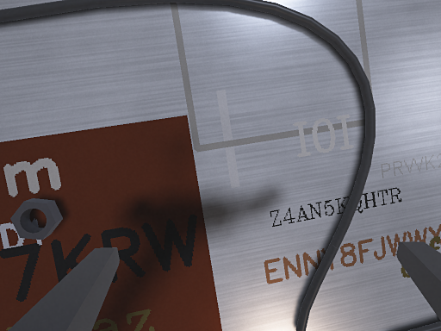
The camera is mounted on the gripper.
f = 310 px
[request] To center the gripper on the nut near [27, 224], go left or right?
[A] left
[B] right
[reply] A
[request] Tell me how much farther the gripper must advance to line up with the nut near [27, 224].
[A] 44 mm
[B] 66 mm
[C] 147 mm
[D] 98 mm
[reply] A
